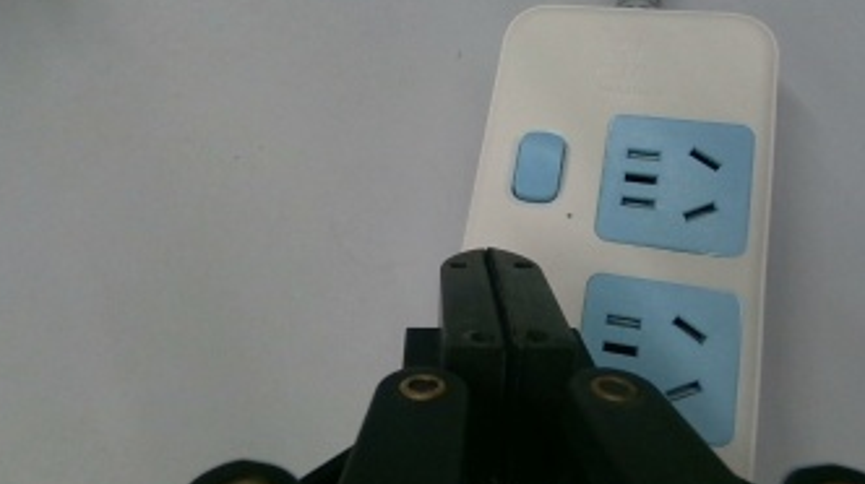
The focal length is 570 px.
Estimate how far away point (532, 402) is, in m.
0.071
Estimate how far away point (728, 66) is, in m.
0.142
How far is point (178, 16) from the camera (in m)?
0.223
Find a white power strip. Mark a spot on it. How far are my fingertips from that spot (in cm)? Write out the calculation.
Where the fingertips would meet: pixel (471, 285), depth ≈ 11.2 cm
White power strip: pixel (618, 71), depth ≈ 14.7 cm
Ahead = object depth - fingertip depth = 14.7 - 11.2 = 3.5 cm
Right of the fingertips ≈ 4.1 cm
Down from the fingertips ≈ -5.4 cm
Total distance = √(ahead² + right² + down²) = √(3.5² + 4.1² + (-5.4)²) = 7.6 cm
